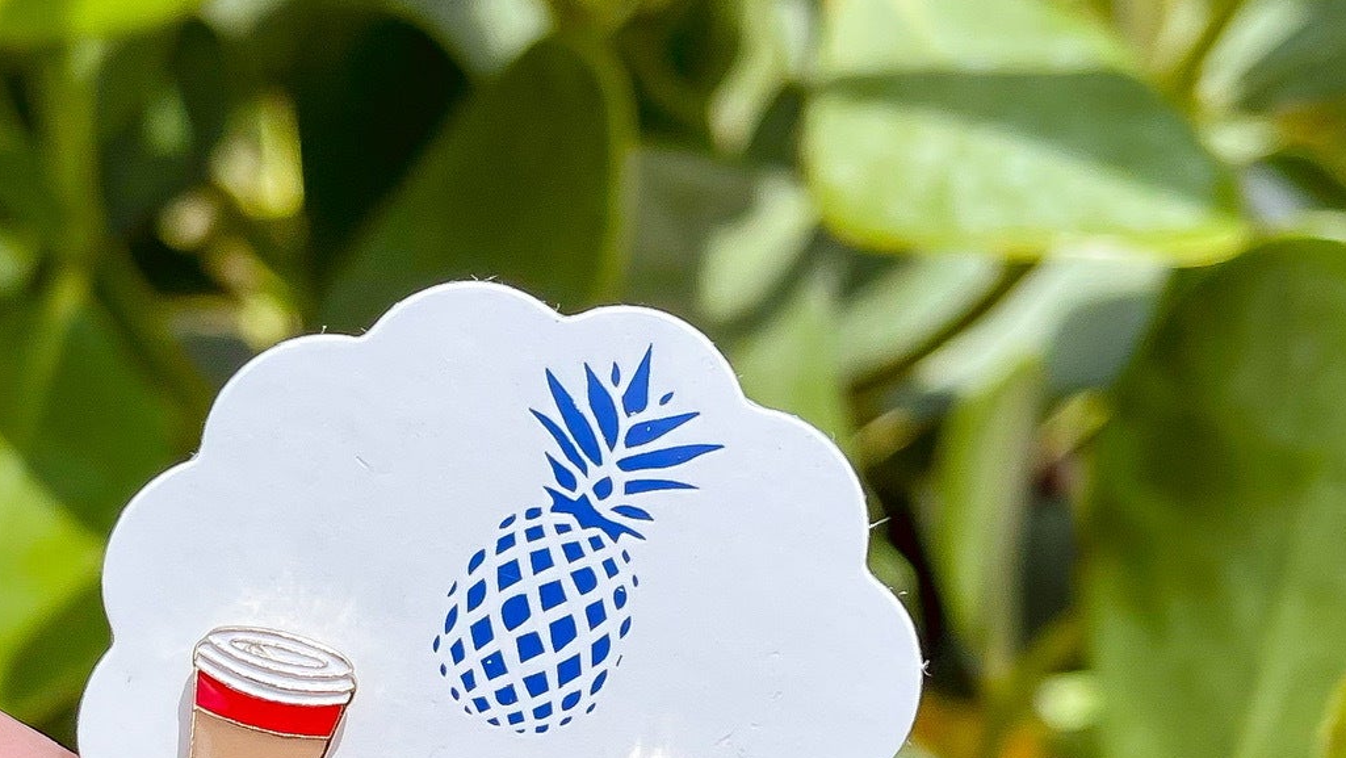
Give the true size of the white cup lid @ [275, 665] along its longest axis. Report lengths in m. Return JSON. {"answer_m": 0.011}
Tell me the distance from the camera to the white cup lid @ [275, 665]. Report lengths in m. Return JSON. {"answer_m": 0.163}
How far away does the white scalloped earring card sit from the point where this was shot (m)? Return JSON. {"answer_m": 0.164}
